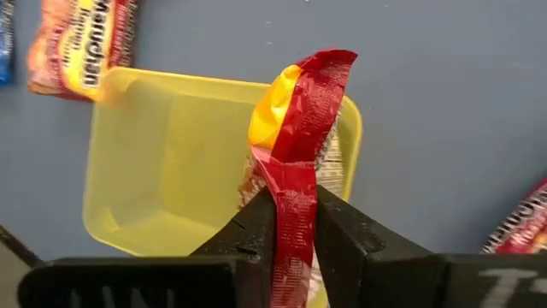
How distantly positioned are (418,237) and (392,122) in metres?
0.080

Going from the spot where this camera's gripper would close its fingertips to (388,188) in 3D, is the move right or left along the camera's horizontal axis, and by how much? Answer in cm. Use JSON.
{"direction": "right", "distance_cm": 7.0}

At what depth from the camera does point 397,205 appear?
0.634ft

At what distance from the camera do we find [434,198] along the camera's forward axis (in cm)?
18.5

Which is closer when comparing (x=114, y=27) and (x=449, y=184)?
(x=449, y=184)

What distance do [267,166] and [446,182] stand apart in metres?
0.147

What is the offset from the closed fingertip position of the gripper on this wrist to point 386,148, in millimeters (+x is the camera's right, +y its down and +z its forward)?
(69, -22, 85)

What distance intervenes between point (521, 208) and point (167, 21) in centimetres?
30.1

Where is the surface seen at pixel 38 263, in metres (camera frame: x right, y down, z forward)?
(-0.282, 0.132, 0.334)

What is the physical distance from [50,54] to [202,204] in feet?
0.641

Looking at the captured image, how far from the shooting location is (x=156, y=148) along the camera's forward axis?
0.262m

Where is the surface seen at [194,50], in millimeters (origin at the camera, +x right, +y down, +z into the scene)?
(-69, -92, 248)

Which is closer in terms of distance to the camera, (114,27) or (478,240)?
(478,240)

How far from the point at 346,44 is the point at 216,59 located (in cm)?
10.9

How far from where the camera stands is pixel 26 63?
331 mm

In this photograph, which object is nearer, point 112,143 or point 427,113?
point 427,113

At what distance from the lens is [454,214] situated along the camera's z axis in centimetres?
18.1

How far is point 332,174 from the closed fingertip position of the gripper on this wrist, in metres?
0.022

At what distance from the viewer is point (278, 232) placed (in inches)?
3.34

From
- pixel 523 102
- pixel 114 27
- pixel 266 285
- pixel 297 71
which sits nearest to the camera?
pixel 266 285

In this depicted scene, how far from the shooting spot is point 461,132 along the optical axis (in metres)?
0.178

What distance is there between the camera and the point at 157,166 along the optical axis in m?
0.263

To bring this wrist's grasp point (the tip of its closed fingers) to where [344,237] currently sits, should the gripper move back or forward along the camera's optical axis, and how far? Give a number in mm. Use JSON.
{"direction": "back", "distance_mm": 39}

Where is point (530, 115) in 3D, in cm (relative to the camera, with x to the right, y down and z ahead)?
(15.4, -2.2, 16.6)

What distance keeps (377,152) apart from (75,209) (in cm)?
32.2

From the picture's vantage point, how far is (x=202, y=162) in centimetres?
24.8

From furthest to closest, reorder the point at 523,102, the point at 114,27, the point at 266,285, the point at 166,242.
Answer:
1. the point at 114,27
2. the point at 166,242
3. the point at 523,102
4. the point at 266,285
